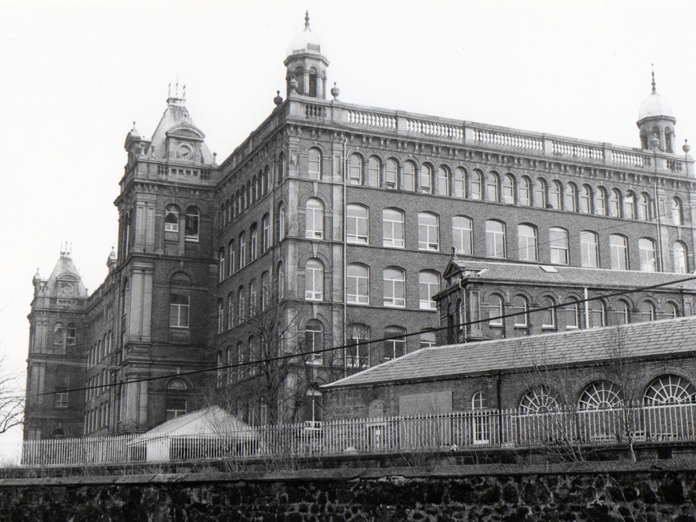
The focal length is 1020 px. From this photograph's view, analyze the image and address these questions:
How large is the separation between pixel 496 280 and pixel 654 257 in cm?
1812

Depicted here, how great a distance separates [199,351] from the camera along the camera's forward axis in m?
57.6

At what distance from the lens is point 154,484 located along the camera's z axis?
15596 mm

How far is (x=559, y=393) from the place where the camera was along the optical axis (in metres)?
26.7

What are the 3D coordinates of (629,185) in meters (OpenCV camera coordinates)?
(15.44, -4.15, 55.89)

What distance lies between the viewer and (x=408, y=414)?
101 feet

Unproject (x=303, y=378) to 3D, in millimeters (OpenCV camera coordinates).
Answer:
(-1972, 5223, 45288)

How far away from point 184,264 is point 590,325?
2493 cm

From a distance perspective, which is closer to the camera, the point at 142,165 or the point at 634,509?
the point at 634,509

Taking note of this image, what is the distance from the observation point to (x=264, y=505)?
47.9 feet

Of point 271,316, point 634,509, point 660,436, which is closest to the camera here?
point 634,509

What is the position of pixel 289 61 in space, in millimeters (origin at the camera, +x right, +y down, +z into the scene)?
(-3010, -10254, 52448)

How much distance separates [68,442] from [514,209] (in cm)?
2722

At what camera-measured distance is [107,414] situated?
6361cm

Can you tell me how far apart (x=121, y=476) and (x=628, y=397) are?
531 inches

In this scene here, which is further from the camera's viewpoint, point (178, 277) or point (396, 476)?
point (178, 277)

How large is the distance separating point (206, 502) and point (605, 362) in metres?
14.4

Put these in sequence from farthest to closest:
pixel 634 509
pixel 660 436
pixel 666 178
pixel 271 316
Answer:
1. pixel 666 178
2. pixel 271 316
3. pixel 660 436
4. pixel 634 509

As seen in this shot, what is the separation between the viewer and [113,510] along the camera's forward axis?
627 inches

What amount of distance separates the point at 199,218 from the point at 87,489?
4391 cm

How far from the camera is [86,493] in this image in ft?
53.5

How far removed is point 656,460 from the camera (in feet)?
39.7

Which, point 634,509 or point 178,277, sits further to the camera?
point 178,277
